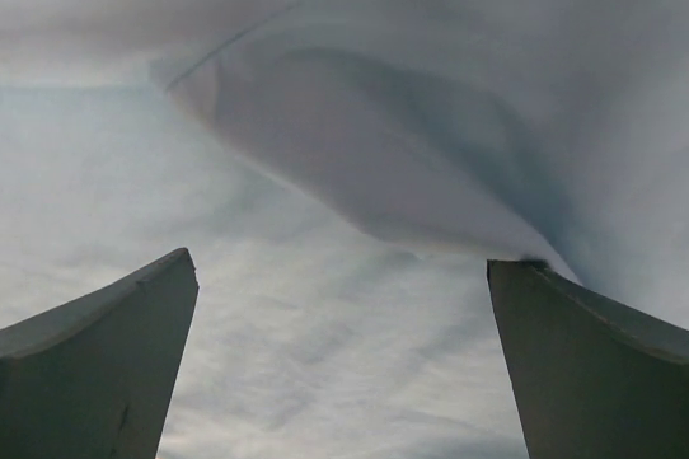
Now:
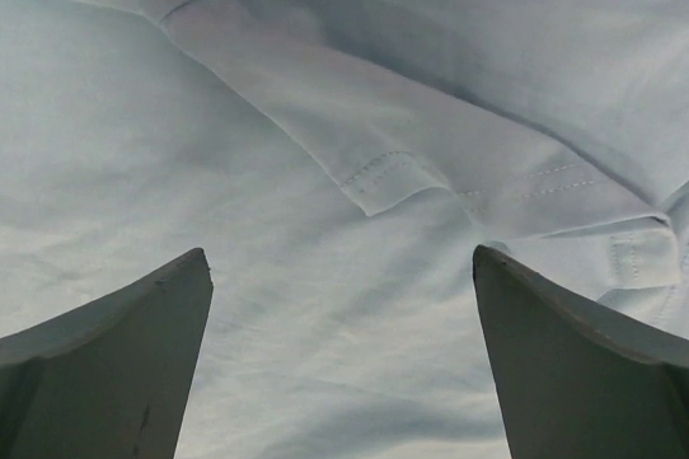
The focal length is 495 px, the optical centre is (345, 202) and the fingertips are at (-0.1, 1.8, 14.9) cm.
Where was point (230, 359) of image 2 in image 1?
[321, 387]
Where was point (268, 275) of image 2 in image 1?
[340, 310]
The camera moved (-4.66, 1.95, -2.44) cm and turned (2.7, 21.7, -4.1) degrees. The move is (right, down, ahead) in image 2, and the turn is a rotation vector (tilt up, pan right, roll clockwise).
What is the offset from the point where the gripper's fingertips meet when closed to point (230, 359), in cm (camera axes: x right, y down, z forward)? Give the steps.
Same point in image 1: (321, 387)
Lens distortion: small
Corrected for the turn = (321, 387) rotated by (-2.7, -21.7, 4.1) degrees = (100, 426)
Shift in x = 100 - 230 = -130 px
Pixels from centre = 100 - 345 = -245 px
Depth = (focal length * move right - pixels from centre * move ahead) / shift = (495 * (-4.66) - (-245) * (-2.44)) / (-130) = (-2306.7 - 597.8) / (-130) = -2904.5 / (-130) = 22.3 cm
Right of the camera = (x - centre x) * depth / focal length = (230 - 345) * 22.3 / 495 = -5.2 cm
Down from the camera = (y - centre y) * depth / focal length = (359 - 202) * 22.3 / 495 = 7.1 cm
From the fingertips = (right, down, depth) - fingertips = (-5.2, 7.1, 22.3) - (-0.1, 1.8, 14.9) = (-5.1, 5.3, 7.4) cm
If I closed now, would that point be between the fingertips? no
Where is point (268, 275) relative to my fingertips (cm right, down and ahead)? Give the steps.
Same point in image 1: (340, 310)
Lens distortion: small
Corrected for the turn = (340, 310) rotated by (-2.7, -21.7, 4.1) degrees = (131, 337)
Shift in x = 131 - 268 = -137 px
Pixels from centre = 131 - 345 = -214 px
Depth = (focal length * move right - pixels from centre * move ahead) / shift = (495 * (-4.66) - (-214) * (-2.44)) / (-137) = (-2306.7 - 522.16) / (-137) = -2828.86 / (-137) = 20.6 cm
Right of the camera = (x - centre x) * depth / focal length = (268 - 345) * 20.6 / 495 = -3.2 cm
Down from the camera = (y - centre y) * depth / focal length = (275 - 202) * 20.6 / 495 = 3.0 cm
From the fingertips = (right, down, depth) - fingertips = (-3.2, 3.0, 20.6) - (-0.1, 1.8, 14.9) = (-3.1, 1.2, 5.7) cm
If I closed now, would that point be between the fingertips? no
